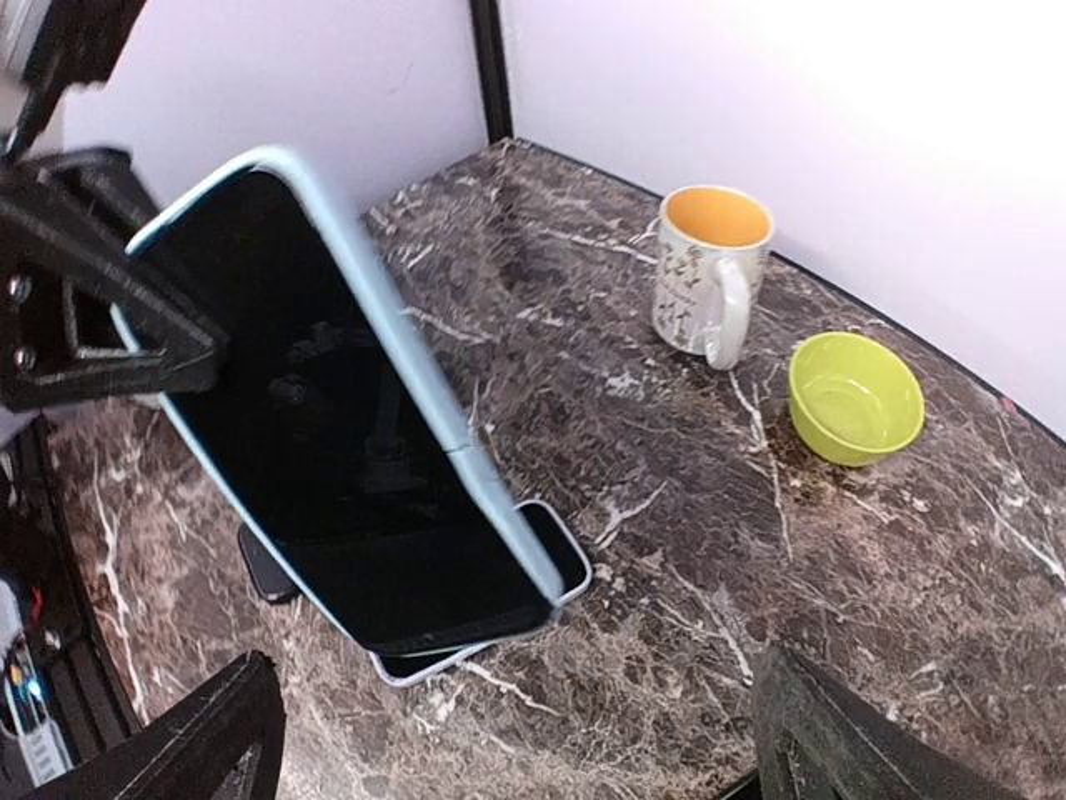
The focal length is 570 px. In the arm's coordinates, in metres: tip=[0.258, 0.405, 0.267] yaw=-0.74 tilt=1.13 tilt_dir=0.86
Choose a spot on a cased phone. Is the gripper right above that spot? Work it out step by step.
Cased phone: pixel (335, 415)
Spot straight below the gripper: (550, 762)
Offset right in the picture: about -0.044 m
Offset up in the picture: about 0.063 m
Picture right, in the arm's axes = (cos(yaw), sin(yaw)) = (cos(-0.74), sin(-0.74)) = (0.738, -0.674)
Picture up, in the arm's axes = (-sin(yaw), cos(yaw)) = (0.674, 0.738)
Move = offset right * picture right + offset up * picture up = -0.044 * (0.738, -0.674) + 0.063 * (0.674, 0.738) = (0.010, 0.076) m
Goal = tip + move = (0.258, 0.405) + (0.010, 0.076) = (0.268, 0.481) m
Length of the move = sqrt(0.010^2 + 0.076^2) = 0.077 m
Lined up (within 0.02 m)? 0.077 >= 0.02, so no
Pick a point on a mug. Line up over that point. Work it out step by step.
Mug: pixel (713, 270)
Spot straight below the gripper: (550, 762)
Offset right in the picture: about 0.129 m
Offset up in the picture: about 0.296 m
Picture right, in the arm's axes = (cos(yaw), sin(yaw)) = (cos(-0.74), sin(-0.74)) = (0.738, -0.674)
Picture up, in the arm's axes = (-sin(yaw), cos(yaw)) = (0.674, 0.738)
Move = offset right * picture right + offset up * picture up = 0.129 * (0.738, -0.674) + 0.296 * (0.674, 0.738) = (0.295, 0.132) m
Goal = tip + move = (0.258, 0.405) + (0.295, 0.132) = (0.553, 0.537) m
Length of the move = sqrt(0.295^2 + 0.132^2) = 0.323 m
Lined up to begin with (within 0.02 m)? 0.323 >= 0.02, so no
